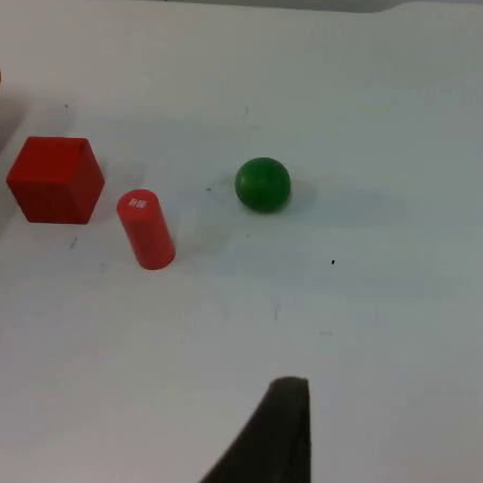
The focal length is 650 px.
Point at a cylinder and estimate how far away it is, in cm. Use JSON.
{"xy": [139, 210], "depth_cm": 45.7}
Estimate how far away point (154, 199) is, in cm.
46.2
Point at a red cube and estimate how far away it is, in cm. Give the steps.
Position in the image: (56, 180)
Edges: (55, 137), (55, 222)
Size in pixels = 222 - 137 = 85 px
Physical size ≈ 6.7 cm
Distance from the camera = focal length · physical size / size in pixels = 650 · 6.7 / 85 = 51.2 cm
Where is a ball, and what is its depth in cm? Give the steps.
Position in the image: (263, 180)
Edges: (235, 185), (290, 185)
Size in pixels = 290 - 235 = 55 px
Physical size ≈ 4.4 cm
Distance from the camera = focal length · physical size / size in pixels = 650 · 4.4 / 55 = 52.0 cm
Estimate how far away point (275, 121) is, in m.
0.612
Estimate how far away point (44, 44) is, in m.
0.700
